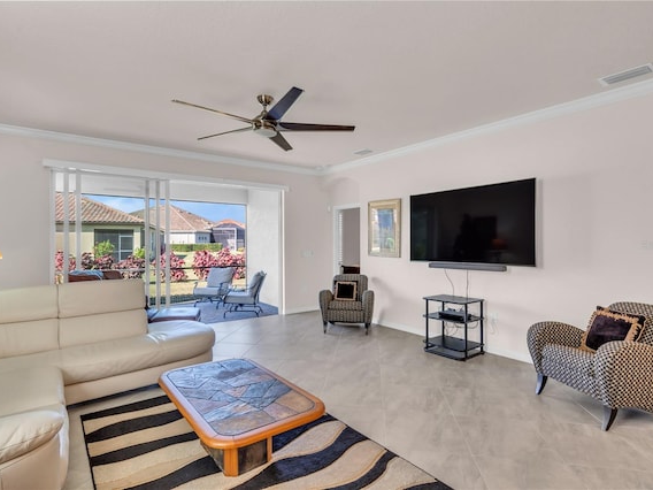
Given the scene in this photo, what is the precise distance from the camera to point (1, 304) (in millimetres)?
2907

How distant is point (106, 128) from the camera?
13.8 feet

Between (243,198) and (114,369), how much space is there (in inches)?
241

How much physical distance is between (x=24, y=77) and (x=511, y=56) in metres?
3.93

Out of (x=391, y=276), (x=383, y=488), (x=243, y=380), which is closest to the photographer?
(x=383, y=488)

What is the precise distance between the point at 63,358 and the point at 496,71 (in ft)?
13.7

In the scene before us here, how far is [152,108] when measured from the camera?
3.62 meters

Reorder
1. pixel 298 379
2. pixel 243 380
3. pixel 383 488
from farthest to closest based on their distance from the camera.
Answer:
1. pixel 298 379
2. pixel 243 380
3. pixel 383 488

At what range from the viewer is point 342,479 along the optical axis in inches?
80.8

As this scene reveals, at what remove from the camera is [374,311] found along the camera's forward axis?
5971 millimetres

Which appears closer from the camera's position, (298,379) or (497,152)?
(298,379)

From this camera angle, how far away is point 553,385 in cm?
339

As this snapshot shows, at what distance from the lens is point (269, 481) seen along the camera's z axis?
6.65ft

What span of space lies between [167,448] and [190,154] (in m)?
4.26

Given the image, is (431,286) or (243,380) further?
(431,286)

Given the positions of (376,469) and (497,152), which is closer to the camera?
(376,469)

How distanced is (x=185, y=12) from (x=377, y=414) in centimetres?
310

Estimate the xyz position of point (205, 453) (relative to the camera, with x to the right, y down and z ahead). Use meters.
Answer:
(-0.78, 1.35, 2.26)

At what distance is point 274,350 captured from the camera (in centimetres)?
444

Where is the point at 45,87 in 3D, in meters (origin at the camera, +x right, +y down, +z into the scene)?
(-2.53, -1.41, 3.11)

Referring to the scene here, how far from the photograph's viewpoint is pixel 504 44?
254cm

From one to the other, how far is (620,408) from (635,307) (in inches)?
33.9

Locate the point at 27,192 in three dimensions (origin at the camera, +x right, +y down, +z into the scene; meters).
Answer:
(-3.70, -0.64, 4.26)
